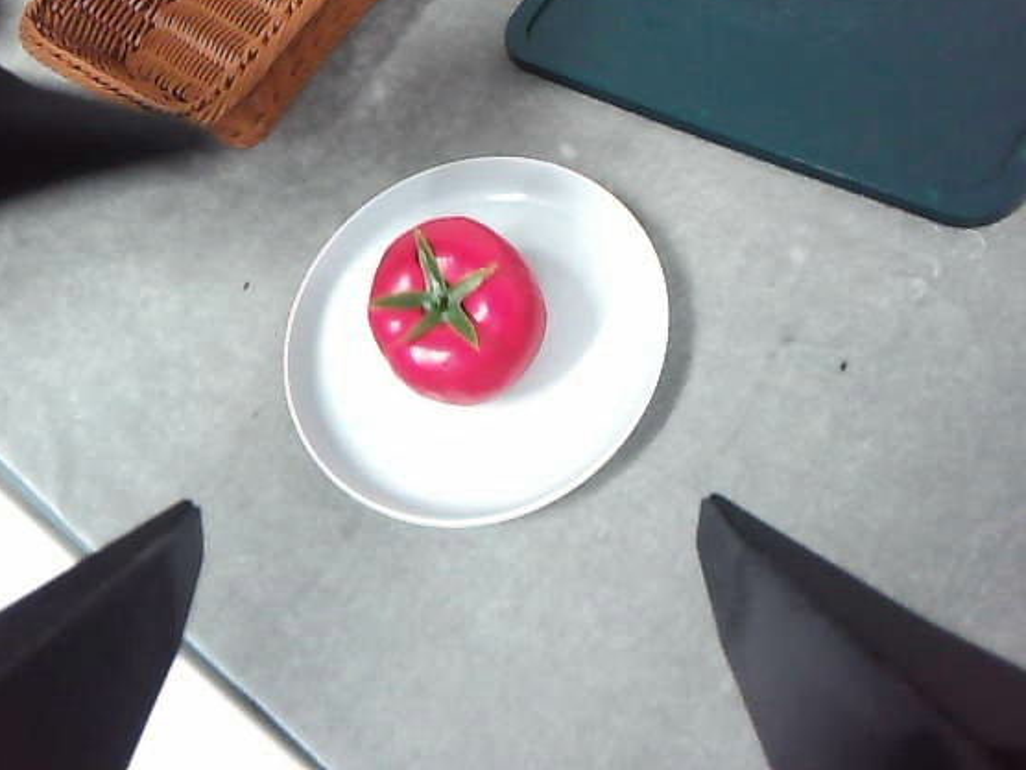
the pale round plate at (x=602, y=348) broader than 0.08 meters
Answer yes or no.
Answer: Yes.
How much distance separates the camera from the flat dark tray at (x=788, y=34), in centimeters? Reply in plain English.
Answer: The depth of the flat dark tray at (x=788, y=34) is 41.7 centimeters.
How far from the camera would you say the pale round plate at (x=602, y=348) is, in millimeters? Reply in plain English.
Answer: The distance from the camera to the pale round plate at (x=602, y=348) is 379 millimeters.
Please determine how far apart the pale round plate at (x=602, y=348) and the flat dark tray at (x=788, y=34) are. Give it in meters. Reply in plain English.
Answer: As the crow flies, the pale round plate at (x=602, y=348) to the flat dark tray at (x=788, y=34) is 0.188 meters.
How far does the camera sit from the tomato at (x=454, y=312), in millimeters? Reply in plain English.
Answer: The depth of the tomato at (x=454, y=312) is 337 millimeters.
